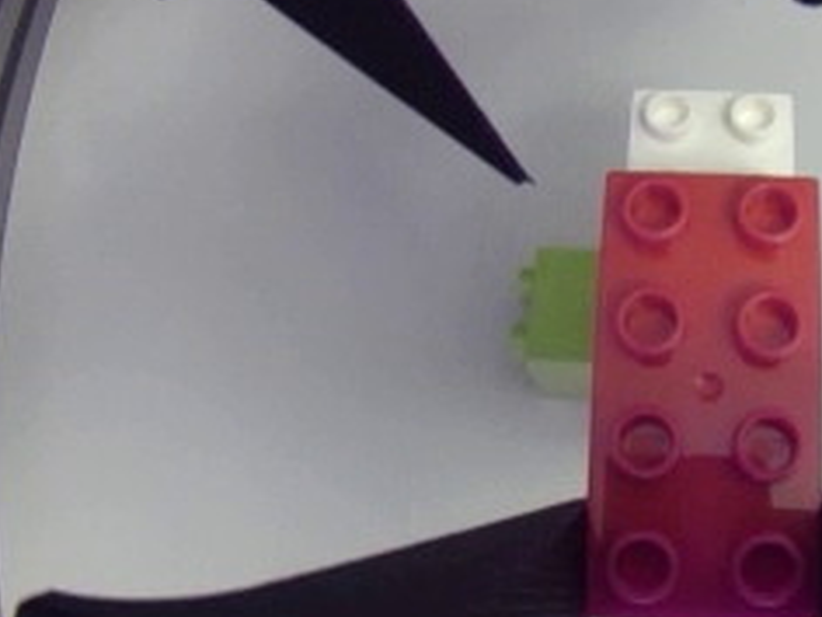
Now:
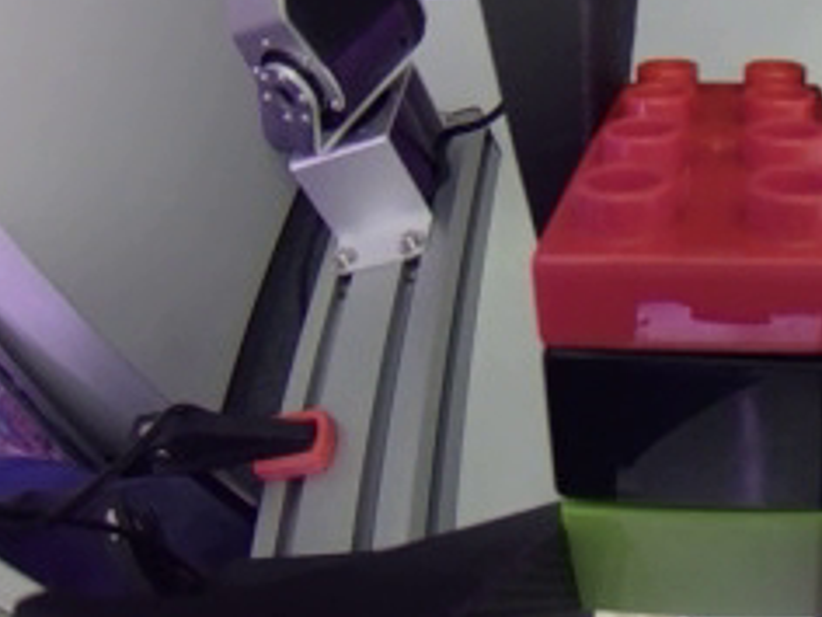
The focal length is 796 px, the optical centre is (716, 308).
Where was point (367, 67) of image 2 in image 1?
out of view
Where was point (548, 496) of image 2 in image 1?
[63, 315]
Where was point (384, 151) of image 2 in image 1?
out of view
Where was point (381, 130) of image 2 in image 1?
out of view
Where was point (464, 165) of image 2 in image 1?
out of view
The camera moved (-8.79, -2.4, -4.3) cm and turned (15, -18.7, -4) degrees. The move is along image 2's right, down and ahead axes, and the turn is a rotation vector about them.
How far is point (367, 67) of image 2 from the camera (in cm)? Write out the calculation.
In image 1: out of view, so can't triangulate
Depth by eye: about 31.9 cm
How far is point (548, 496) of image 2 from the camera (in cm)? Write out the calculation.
In image 1: (63, 315)
Lens distortion: too large to triangulate
Depth by eye: about 31.4 cm
